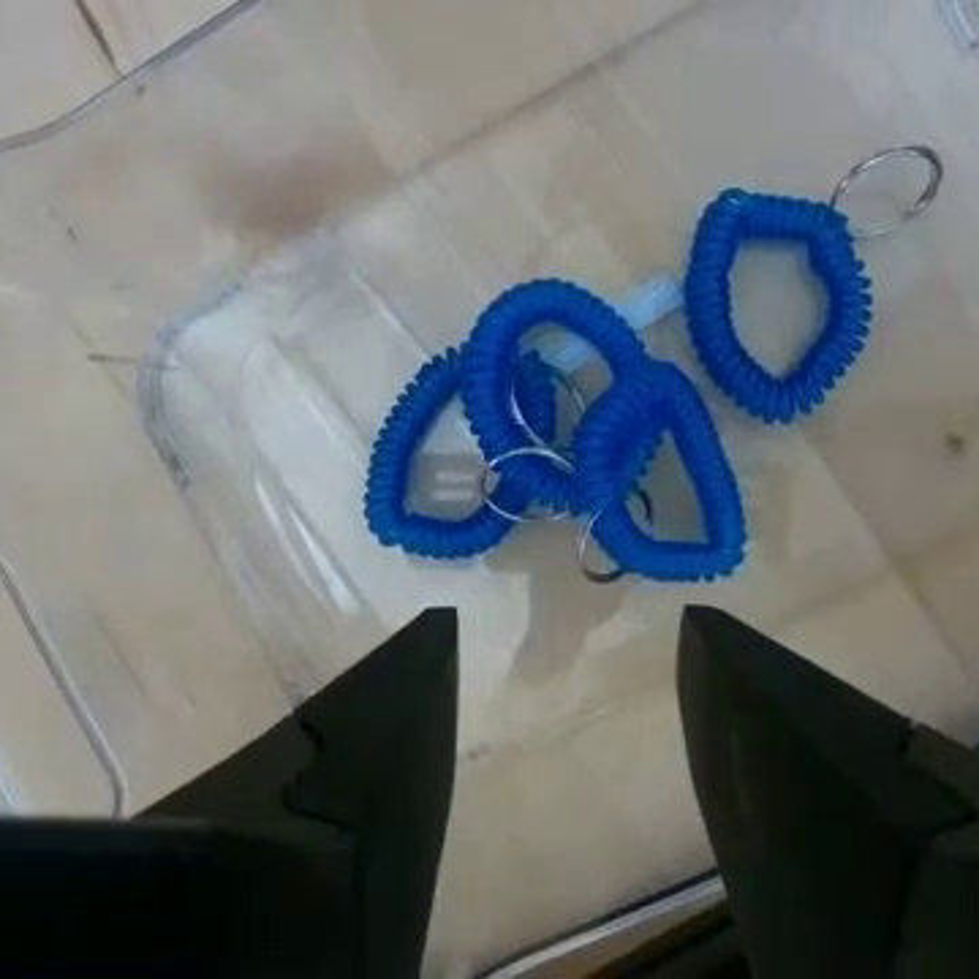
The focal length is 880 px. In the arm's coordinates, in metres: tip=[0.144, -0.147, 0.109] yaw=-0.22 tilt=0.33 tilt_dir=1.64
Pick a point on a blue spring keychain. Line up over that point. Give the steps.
Blue spring keychain: pixel (569, 485)
Spot straight below the gripper: (551, 559)
Offset right in the picture ≈ 0.005 m
Offset up in the picture ≈ 0.020 m
Picture right, in the arm's axes = (cos(yaw), sin(yaw)) = (cos(-0.22), sin(-0.22)) = (0.976, -0.218)
Picture up, in the arm's axes = (-sin(yaw), cos(yaw)) = (0.218, 0.976)
Move = offset right × picture right + offset up × picture up = 0.005 × (0.976, -0.218) + 0.020 × (0.218, 0.976) = (0.009, 0.018) m
New position = tip + move = (0.144, -0.147) + (0.009, 0.018) = (0.153, -0.129) m
Distance to move = √(0.009² + 0.018²) = 0.02012 m
Lined up to begin with (within 0.02 m)? 0.02012 ≥ 0.02, so no
